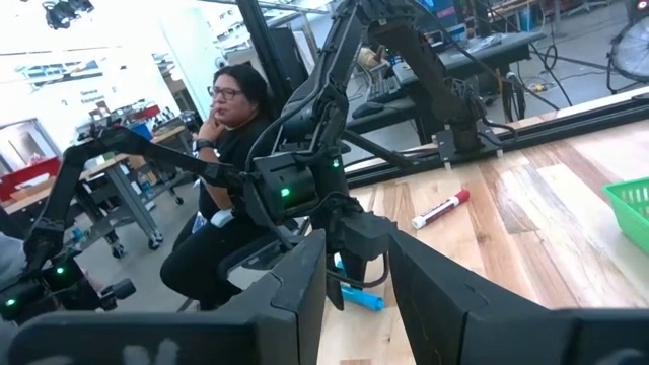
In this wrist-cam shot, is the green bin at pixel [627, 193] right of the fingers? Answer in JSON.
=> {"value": true}
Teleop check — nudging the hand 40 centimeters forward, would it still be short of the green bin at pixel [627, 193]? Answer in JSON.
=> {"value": false}
